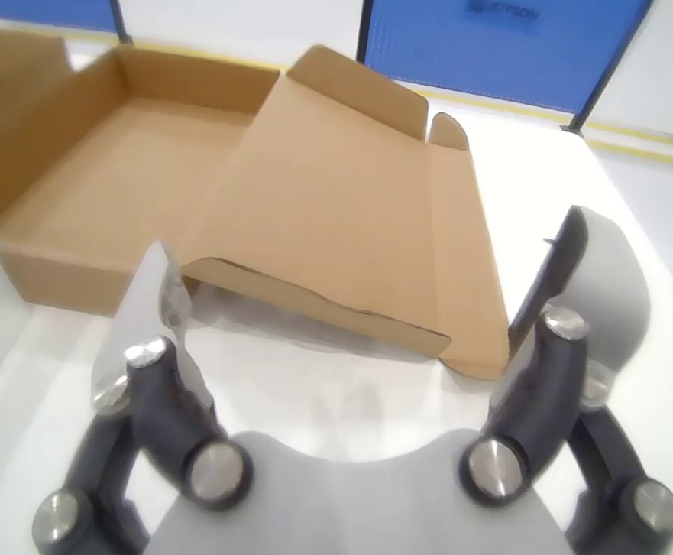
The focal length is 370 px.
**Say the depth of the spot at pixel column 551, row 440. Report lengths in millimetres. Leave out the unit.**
67

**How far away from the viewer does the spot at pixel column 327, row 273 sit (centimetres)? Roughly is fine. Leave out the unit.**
29

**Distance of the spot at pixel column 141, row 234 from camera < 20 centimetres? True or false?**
False.

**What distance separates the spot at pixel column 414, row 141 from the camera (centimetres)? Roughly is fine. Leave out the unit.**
45

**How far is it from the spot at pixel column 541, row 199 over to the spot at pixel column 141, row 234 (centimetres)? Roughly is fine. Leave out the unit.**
45

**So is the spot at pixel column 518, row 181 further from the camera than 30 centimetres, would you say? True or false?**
True.

